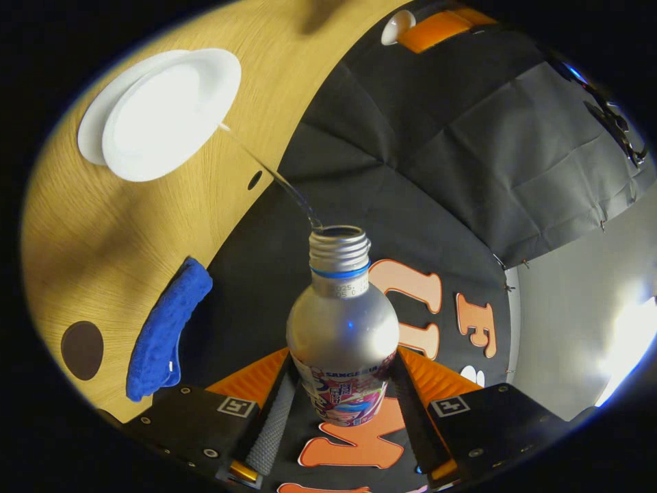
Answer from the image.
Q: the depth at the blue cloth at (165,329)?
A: Somewhere near 25.5 cm.
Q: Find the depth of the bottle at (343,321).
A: Around 8.9 cm.
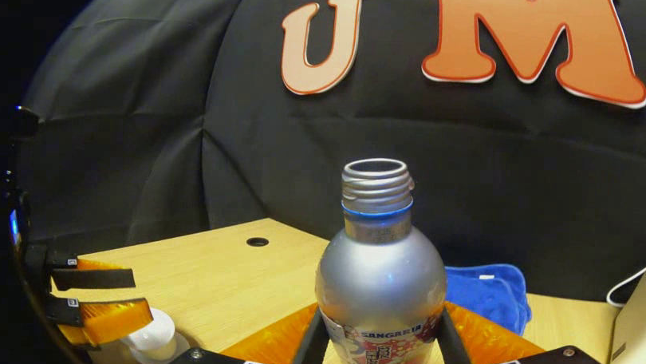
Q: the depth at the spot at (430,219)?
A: Somewhere near 41.5 cm.
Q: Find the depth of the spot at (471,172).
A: Around 35.7 cm.
